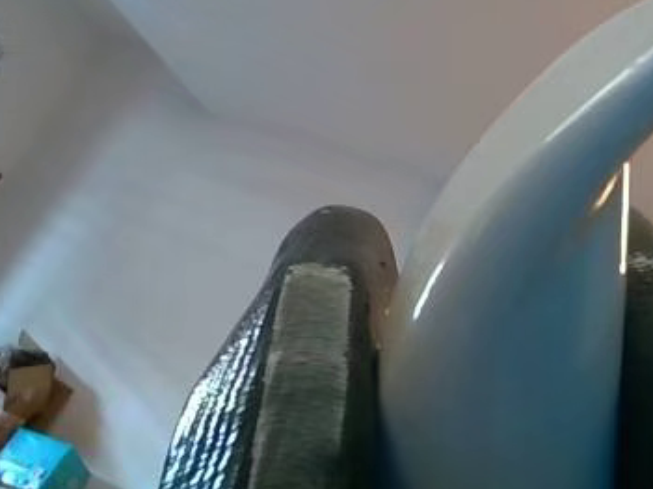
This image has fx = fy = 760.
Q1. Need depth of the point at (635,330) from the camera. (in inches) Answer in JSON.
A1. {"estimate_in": 2.5}

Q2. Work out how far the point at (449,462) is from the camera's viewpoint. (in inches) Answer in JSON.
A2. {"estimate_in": 2.4}

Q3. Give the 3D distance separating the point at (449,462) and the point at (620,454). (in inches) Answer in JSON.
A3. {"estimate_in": 0.6}

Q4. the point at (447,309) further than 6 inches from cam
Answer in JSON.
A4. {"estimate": false}

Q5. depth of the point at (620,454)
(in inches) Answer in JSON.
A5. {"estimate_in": 2.4}

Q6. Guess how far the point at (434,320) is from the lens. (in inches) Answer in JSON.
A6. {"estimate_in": 2.4}

